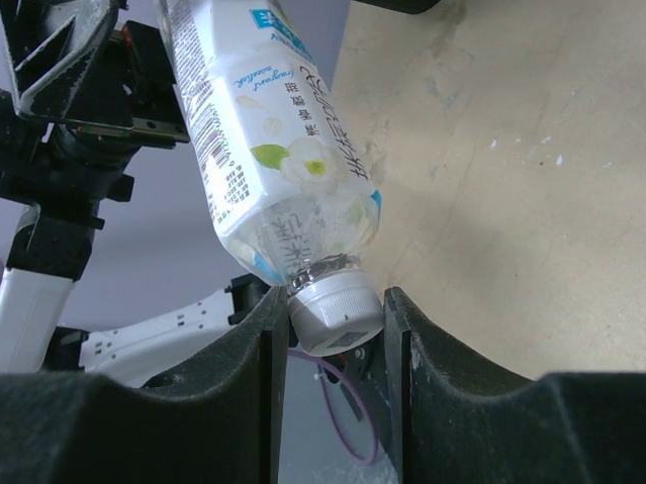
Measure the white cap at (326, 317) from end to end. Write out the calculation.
True span ≈ 2.7 cm
Edges: (295, 329), (378, 298)
Apparent span = √((378 - 295)² + (329 - 298)²) = 89 px
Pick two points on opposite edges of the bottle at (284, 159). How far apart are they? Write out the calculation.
True span ≈ 5.4 cm
Edges: (208, 197), (345, 130)
Apparent span = √((345 - 208)² + (197 - 130)²) = 153 px
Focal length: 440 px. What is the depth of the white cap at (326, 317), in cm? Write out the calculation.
Depth = focal length × true span / apparent span = 440 × 2.7 / 89 = 13.3 cm
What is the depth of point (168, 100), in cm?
31.4
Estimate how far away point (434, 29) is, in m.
0.465
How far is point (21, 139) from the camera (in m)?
0.307
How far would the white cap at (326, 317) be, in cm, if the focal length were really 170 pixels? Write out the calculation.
Depth = focal length × true span / apparent span = 170 × 2.7 / 89 = 5.2 cm
